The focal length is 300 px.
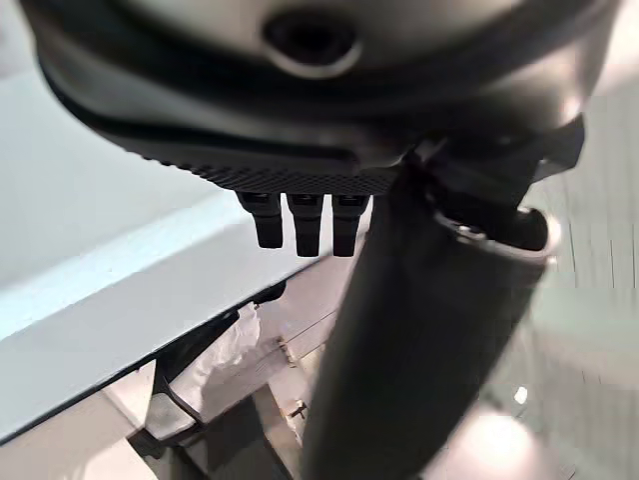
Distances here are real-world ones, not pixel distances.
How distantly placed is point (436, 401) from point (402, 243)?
0.053 metres

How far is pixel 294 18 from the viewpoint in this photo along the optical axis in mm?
49

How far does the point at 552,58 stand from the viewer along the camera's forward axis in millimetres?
53

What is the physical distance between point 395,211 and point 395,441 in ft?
0.329

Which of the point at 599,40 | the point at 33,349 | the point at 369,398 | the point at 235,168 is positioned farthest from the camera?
the point at 33,349

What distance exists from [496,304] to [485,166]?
38mm

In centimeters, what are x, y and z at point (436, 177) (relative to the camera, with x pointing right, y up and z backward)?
(2.7, 2.0, -8.0)

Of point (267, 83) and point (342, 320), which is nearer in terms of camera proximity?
point (267, 83)

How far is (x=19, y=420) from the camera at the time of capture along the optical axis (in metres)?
0.319

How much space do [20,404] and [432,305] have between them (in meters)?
0.452

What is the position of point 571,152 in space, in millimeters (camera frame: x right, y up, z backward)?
(57, 24, -73)

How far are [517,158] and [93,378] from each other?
450mm

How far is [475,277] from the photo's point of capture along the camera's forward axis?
0.083 meters

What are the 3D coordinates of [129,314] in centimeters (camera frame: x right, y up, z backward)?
(-23.5, -7.2, -34.9)

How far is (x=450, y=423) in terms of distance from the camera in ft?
0.400

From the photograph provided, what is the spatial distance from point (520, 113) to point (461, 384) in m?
0.076

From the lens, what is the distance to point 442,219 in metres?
0.080

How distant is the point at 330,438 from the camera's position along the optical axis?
134mm

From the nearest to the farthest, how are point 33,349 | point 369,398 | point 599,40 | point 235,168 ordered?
1. point 599,40
2. point 235,168
3. point 369,398
4. point 33,349

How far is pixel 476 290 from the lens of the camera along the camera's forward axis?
84mm

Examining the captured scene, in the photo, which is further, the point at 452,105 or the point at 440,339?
the point at 440,339

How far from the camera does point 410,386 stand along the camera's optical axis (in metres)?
0.096

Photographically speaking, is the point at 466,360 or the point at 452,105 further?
the point at 466,360
